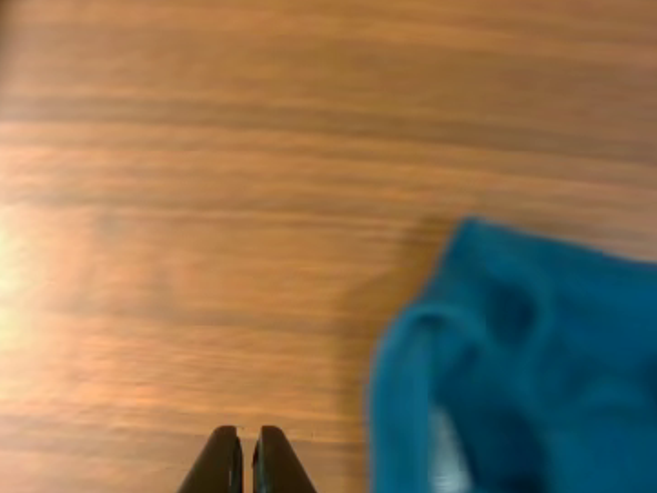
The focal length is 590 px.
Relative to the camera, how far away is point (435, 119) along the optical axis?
313 millimetres

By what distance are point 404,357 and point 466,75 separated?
0.15 meters

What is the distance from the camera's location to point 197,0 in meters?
0.30

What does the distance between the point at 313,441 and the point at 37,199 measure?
0.18 meters

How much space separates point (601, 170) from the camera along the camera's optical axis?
0.32m

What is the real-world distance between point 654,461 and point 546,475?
5.7 centimetres

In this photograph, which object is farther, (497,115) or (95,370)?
(497,115)

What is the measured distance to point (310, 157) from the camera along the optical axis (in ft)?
0.99

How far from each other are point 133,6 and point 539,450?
0.29 metres

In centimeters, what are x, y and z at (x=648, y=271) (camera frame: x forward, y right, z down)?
(31.0, 15.6, 1.3)

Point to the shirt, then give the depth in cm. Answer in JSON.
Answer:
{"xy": [617, 410], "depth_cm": 30.0}

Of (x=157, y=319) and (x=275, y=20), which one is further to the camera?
(x=275, y=20)

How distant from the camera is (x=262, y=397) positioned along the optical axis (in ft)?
0.93

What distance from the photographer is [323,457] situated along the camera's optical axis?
285mm

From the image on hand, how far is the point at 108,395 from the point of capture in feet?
0.90

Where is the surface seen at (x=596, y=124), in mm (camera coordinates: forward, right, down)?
(324, 137, -63)

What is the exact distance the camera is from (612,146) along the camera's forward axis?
1.062 ft
